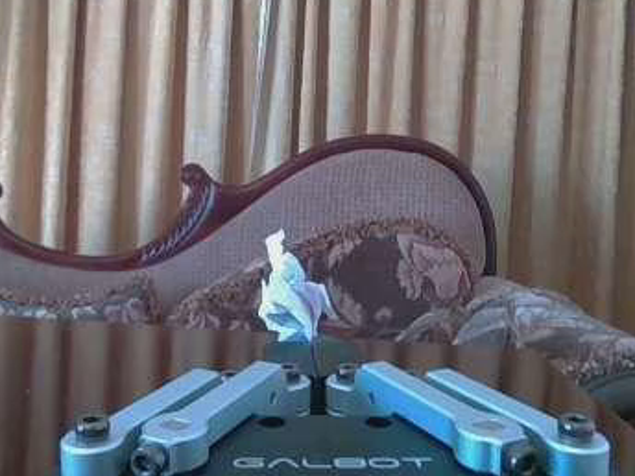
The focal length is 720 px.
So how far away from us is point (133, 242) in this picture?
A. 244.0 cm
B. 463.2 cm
A. 244.0 cm
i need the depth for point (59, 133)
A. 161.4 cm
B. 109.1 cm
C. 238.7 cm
C. 238.7 cm
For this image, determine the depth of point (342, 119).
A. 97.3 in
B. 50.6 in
A. 97.3 in
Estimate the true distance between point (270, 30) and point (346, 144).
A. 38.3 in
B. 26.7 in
B. 26.7 in
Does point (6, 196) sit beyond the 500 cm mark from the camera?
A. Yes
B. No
B. No
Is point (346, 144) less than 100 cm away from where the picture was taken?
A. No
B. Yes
A. No
